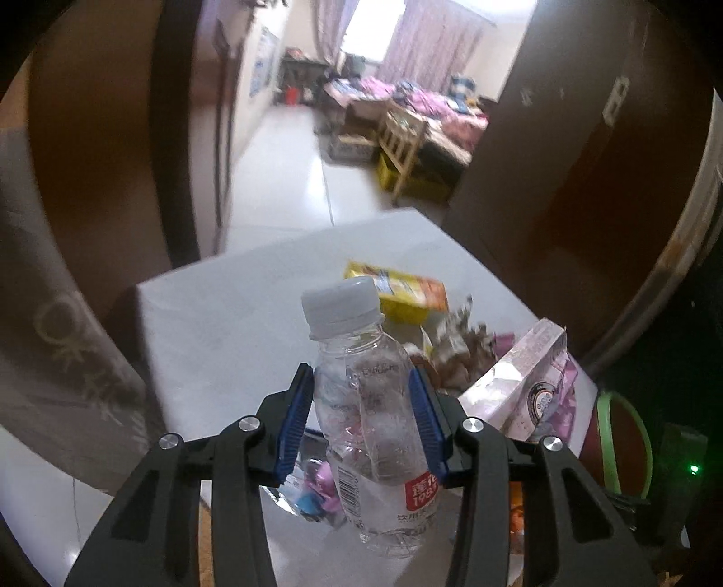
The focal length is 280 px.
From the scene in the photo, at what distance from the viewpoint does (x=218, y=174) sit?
0.683 meters

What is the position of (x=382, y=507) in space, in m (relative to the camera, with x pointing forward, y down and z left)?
(0.101, 0.093, -0.009)

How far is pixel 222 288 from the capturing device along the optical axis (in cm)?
32.0

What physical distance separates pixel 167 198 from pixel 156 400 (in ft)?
1.057

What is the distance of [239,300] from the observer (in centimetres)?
31.6

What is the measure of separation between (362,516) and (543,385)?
150 mm

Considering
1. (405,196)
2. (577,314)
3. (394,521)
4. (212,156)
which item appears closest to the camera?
(394,521)

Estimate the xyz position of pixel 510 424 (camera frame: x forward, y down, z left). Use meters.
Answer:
(0.147, 0.077, -0.095)

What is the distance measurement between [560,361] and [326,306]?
0.201 metres

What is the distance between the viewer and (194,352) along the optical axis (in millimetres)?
256

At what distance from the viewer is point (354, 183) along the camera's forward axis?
1.620 m

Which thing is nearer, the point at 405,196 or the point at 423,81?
the point at 405,196

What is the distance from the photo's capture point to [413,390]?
107 mm

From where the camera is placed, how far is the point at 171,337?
257 millimetres

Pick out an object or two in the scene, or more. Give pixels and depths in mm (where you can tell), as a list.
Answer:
- clear plastic bottle (371, 407)
- yellow carton (402, 289): 351 mm
- white table (226, 316): 297 mm

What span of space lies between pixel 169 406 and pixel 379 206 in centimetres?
146.4

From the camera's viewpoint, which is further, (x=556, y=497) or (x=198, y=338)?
(x=198, y=338)

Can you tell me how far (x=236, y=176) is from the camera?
137.9cm
